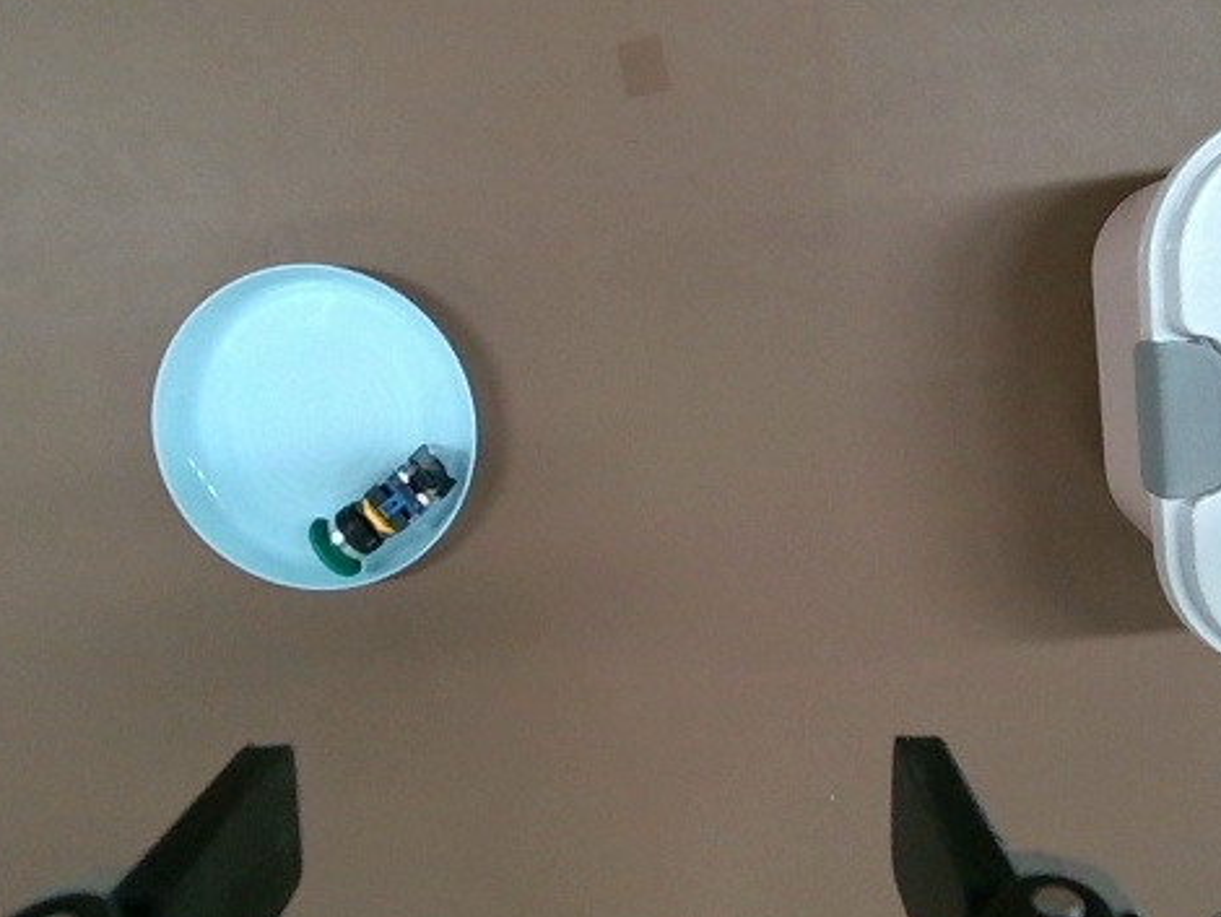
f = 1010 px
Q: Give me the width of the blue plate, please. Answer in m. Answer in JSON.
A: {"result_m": 0.184}
